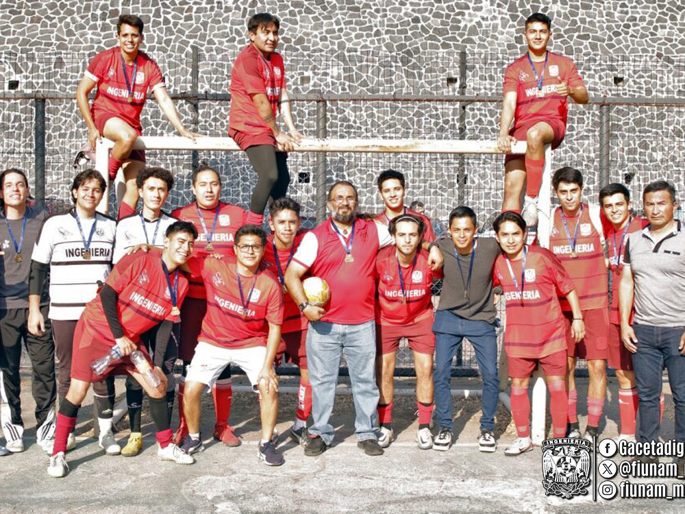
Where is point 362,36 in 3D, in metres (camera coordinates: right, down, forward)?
(0.48, -5.43, 19.63)

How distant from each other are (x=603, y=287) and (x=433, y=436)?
170cm

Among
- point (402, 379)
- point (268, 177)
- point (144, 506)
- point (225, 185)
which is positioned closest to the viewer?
point (144, 506)

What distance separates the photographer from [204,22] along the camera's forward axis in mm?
19440

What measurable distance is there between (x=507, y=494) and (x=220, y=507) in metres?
1.69

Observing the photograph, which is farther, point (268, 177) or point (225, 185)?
point (225, 185)

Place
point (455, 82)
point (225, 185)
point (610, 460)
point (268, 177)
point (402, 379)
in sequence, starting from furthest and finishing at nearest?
point (455, 82), point (225, 185), point (402, 379), point (268, 177), point (610, 460)

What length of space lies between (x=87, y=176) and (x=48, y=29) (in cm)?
1603

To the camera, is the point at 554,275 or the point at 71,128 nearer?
the point at 554,275

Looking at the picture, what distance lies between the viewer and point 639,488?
4.81 meters

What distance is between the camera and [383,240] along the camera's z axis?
19.4 feet

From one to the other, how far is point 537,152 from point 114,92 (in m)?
3.39

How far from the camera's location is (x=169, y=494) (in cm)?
468

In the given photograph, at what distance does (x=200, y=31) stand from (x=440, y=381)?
1564 cm

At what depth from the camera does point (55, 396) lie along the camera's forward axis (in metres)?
5.80

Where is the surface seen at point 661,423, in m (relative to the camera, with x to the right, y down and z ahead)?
(2.41, 1.26, 6.09)

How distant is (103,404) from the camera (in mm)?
5694

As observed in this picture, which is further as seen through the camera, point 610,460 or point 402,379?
point 402,379

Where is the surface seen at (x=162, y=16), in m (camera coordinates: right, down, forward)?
(-4.43, -5.91, 19.46)

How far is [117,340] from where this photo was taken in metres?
5.13

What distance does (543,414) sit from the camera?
5.93 metres

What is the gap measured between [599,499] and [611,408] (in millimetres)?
2603

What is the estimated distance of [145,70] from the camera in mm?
6483
